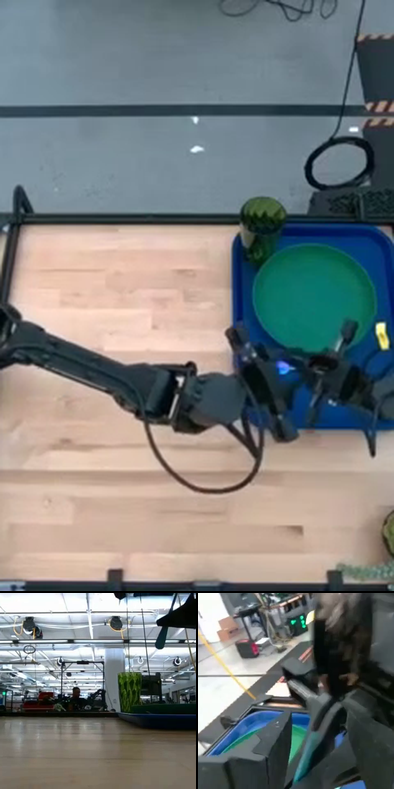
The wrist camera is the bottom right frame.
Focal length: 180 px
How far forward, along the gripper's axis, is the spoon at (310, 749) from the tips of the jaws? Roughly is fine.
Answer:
1cm
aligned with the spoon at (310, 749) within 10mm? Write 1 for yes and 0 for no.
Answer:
0
